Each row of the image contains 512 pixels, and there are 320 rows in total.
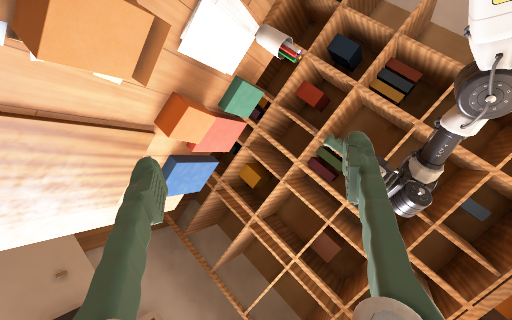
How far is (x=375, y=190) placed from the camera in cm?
11.4

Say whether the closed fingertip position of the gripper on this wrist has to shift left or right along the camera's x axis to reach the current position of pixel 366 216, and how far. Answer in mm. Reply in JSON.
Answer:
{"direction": "right", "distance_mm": 49}

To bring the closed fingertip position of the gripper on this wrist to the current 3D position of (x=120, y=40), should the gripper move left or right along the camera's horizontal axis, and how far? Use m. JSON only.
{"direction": "left", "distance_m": 0.283}

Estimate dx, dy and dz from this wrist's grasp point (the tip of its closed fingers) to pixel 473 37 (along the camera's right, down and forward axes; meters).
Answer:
(0.398, -0.225, 0.275)

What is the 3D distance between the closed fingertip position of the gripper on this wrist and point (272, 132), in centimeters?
225.9

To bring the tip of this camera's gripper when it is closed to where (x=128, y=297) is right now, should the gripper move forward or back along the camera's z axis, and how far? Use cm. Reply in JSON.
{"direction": "back", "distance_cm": 8.5}

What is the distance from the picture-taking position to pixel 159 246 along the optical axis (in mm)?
2965

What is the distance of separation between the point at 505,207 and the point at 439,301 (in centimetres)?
86.5

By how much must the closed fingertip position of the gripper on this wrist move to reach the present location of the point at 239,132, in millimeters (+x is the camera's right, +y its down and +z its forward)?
(-87, -152, 1179)

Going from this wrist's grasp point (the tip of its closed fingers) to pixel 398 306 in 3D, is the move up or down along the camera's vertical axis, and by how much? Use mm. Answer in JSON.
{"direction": "down", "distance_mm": 35}

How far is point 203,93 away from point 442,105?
2.000 m

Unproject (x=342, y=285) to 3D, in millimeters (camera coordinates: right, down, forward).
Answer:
(790, 1146, 2276)

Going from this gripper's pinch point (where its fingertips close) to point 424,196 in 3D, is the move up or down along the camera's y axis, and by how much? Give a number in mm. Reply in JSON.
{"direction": "down", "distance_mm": 88}

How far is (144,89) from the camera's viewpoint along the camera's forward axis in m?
0.815

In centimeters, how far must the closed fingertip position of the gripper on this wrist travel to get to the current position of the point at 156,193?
6.5

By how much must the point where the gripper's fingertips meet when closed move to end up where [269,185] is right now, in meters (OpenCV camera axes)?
(0.150, 0.275, 2.540)

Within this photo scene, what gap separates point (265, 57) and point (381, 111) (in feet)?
4.213

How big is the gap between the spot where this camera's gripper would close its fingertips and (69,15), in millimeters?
491

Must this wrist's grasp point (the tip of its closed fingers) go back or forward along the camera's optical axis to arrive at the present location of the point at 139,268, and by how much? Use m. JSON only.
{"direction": "back", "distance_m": 0.067}

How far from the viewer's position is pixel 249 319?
2.159 m
